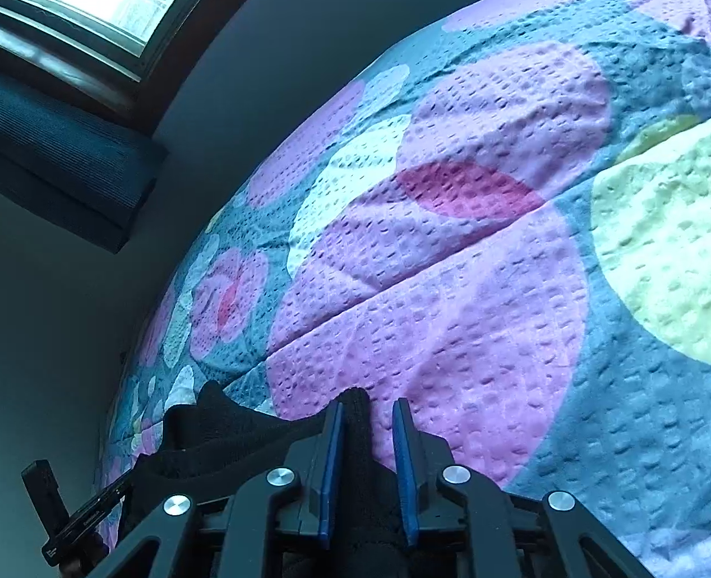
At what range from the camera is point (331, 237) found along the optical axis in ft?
0.67

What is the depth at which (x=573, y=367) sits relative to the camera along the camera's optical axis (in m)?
0.08

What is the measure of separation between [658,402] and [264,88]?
2.045ft

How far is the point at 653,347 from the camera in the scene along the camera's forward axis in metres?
0.07

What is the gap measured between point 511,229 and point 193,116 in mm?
630

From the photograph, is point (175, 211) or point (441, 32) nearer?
point (441, 32)

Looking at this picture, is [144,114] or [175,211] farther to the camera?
[175,211]

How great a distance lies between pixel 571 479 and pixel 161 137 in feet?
2.48

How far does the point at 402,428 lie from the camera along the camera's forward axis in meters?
0.10

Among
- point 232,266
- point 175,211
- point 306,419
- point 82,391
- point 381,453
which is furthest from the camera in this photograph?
point 82,391

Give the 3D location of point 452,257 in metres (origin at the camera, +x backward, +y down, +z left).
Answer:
(-0.134, -0.013, -0.038)

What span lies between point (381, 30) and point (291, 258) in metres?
0.42

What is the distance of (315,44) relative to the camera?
0.44 metres

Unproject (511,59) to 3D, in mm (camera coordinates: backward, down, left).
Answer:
(-149, -132, -85)

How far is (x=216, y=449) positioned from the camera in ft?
0.61

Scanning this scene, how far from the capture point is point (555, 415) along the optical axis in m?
0.08

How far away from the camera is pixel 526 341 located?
98 millimetres

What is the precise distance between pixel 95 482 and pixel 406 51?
1258 millimetres

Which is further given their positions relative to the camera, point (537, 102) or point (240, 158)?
point (240, 158)

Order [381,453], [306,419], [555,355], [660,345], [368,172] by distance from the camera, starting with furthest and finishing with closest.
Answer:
[368,172] > [306,419] > [381,453] > [555,355] > [660,345]

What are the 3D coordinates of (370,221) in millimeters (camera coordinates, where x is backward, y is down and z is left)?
(-180, -35, -8)

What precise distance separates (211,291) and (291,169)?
15.3cm

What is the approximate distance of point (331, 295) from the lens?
0.594ft
